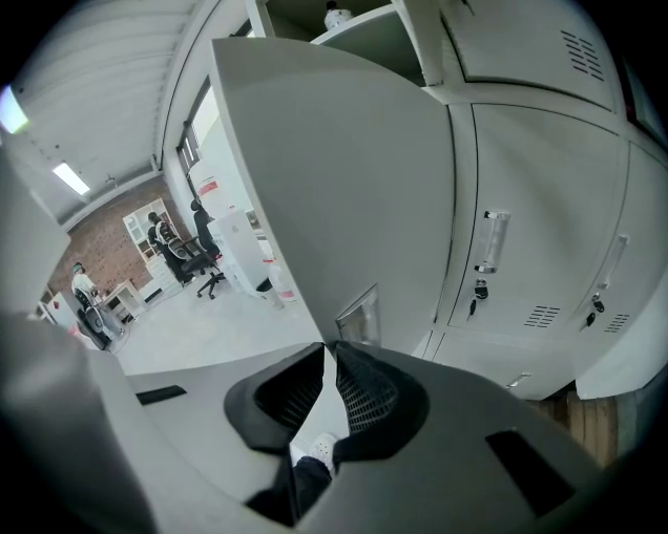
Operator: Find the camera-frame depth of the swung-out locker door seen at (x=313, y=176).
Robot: I'd say 0.079 metres.
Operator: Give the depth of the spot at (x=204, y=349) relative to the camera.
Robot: Close to 1.072 metres.
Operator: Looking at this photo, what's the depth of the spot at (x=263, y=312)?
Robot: 1.319 metres.
